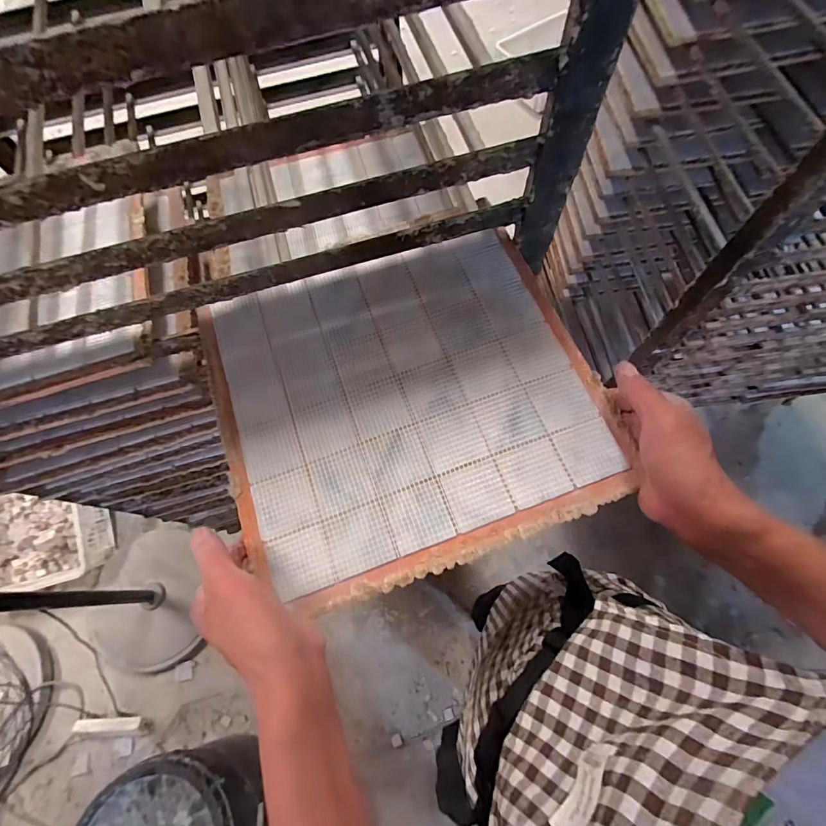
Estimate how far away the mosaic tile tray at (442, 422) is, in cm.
38.1
